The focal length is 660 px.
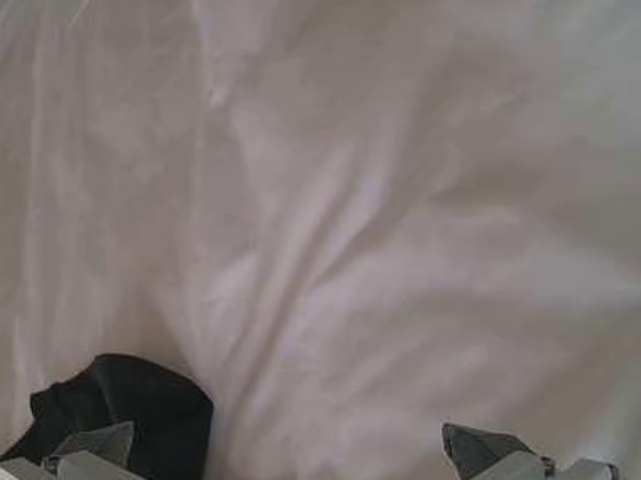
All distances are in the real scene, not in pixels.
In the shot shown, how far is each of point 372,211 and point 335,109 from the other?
0.08 m

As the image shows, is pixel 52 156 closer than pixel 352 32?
No

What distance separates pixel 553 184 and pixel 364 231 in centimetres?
9.4

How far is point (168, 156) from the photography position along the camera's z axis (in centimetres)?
51.0

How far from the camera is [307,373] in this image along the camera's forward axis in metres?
0.33

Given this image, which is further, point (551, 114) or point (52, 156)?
point (52, 156)

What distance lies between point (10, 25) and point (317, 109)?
0.86 meters

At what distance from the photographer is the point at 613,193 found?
0.886 ft

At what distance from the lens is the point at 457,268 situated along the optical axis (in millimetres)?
297

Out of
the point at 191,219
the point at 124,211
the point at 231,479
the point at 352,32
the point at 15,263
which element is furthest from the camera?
the point at 15,263

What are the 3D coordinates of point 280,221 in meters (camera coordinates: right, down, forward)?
(-0.024, -0.010, 0.388)

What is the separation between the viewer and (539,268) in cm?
27.4

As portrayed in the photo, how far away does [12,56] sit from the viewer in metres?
0.95

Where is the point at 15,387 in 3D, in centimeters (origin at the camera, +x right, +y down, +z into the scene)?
(-25.4, 12.3, 51.8)

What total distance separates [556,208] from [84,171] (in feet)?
1.51

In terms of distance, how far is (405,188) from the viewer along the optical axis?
333mm

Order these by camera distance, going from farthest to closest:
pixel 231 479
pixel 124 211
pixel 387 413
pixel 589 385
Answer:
1. pixel 124 211
2. pixel 231 479
3. pixel 387 413
4. pixel 589 385

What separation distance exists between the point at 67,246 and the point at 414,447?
397mm

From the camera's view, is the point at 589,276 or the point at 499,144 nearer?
the point at 589,276

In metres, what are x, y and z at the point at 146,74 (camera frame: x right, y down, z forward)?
(-0.160, -0.151, 0.598)

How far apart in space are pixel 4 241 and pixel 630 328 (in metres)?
0.62

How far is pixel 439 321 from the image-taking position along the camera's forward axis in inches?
11.53

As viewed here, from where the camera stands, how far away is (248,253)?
0.40 m
